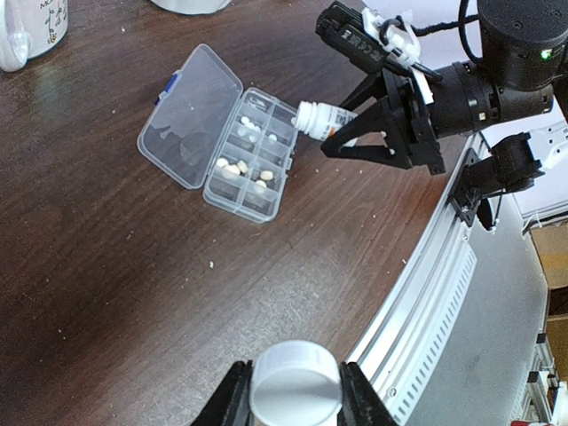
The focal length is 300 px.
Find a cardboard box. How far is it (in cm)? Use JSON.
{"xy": [551, 239], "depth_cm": 58.8}
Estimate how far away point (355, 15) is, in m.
0.161
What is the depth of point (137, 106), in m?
0.233
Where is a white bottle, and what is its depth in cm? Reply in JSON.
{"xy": [318, 120], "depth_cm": 24.4}
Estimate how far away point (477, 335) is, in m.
0.391
